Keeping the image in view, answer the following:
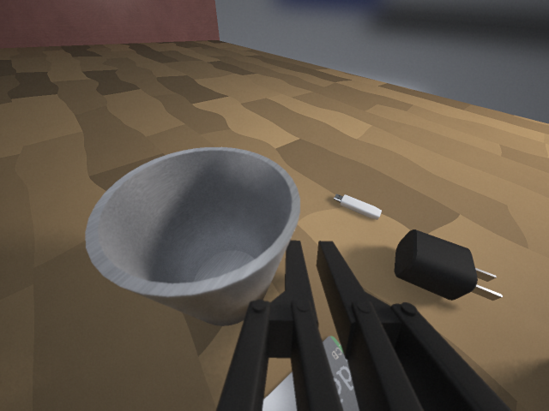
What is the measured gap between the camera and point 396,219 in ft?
0.551

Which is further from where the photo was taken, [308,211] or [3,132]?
[3,132]

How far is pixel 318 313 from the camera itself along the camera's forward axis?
0.371 ft

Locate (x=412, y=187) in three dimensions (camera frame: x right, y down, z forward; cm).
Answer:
(14.3, -1.9, 20.1)

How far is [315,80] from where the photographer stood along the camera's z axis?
48.7 centimetres

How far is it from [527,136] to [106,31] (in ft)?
3.858

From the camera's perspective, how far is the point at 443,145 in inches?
10.66

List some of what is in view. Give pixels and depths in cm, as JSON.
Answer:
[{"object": "plug", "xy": [358, 206], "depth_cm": 16.8}, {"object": "cup", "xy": [196, 230], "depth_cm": 11.2}]

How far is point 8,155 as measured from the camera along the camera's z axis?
0.206m

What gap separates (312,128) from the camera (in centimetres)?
28.9

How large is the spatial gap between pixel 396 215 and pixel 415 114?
29.0cm

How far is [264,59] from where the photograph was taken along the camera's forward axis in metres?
0.642

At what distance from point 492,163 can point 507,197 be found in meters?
0.072

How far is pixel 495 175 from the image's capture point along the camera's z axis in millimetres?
223

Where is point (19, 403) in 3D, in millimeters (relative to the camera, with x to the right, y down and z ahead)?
(-109, 85, 83)

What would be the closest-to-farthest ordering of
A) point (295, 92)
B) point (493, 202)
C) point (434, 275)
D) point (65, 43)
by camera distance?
point (434, 275) → point (493, 202) → point (295, 92) → point (65, 43)

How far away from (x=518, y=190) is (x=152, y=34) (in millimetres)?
1138

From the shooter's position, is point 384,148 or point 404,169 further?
point 384,148
